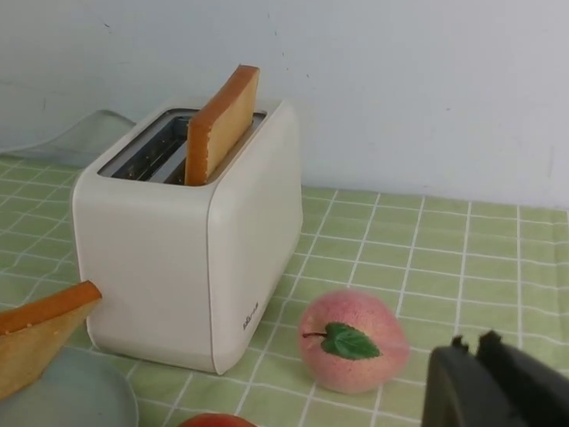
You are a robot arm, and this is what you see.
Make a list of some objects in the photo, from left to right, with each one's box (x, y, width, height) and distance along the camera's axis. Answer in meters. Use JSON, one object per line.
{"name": "white toaster", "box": [71, 98, 232, 276], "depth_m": 0.489}
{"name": "pink peach", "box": [298, 288, 112, 106], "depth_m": 0.487}

